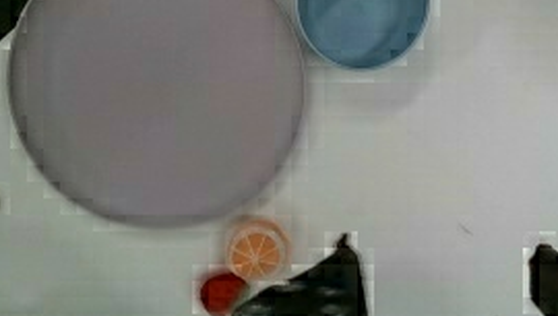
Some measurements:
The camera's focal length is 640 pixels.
lens-to-pixel <389, 281> distance ... 51.6 centimetres
the orange slice depth value ... 51.7 centimetres
white table (x, y) ... <499, 155>
pixel <193, 81> depth value ... 52.5 centimetres
